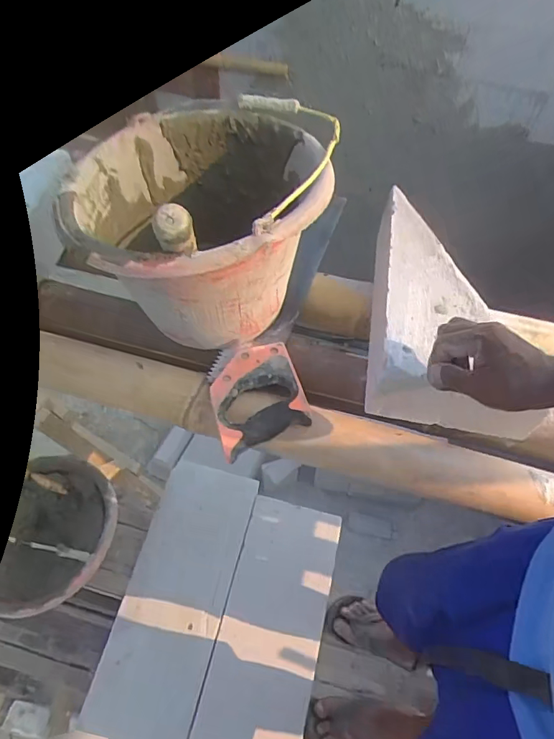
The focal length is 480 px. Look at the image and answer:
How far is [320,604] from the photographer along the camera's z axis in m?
1.019

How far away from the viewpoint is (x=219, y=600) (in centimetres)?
99.6

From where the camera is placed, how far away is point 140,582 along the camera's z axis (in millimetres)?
970

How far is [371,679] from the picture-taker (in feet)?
3.430

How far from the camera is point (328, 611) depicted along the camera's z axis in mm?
1018

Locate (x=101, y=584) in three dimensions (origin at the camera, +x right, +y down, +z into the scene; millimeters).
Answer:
(-383, 470, 1059)

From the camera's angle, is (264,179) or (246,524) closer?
(264,179)

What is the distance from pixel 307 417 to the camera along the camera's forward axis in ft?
1.883

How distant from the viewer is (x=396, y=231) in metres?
0.653

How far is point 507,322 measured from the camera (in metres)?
0.701

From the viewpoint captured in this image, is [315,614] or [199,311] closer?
[199,311]

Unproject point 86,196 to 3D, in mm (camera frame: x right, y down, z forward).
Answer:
(-221, -200, 561)

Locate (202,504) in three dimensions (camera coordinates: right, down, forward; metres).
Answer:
(-0.159, 0.288, 1.036)

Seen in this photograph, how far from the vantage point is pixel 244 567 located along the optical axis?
3.380 ft

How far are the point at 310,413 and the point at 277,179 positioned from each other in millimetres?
299

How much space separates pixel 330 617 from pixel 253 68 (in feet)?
8.261

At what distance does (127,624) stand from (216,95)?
2377 millimetres

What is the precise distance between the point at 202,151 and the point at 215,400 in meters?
0.327

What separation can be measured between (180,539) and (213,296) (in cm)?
66.8

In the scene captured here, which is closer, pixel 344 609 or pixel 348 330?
pixel 348 330

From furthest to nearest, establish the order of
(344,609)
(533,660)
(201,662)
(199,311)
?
(344,609) → (201,662) → (199,311) → (533,660)

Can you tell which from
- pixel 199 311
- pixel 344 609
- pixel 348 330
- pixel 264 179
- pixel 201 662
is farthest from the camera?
pixel 344 609

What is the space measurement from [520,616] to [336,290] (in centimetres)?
46.4
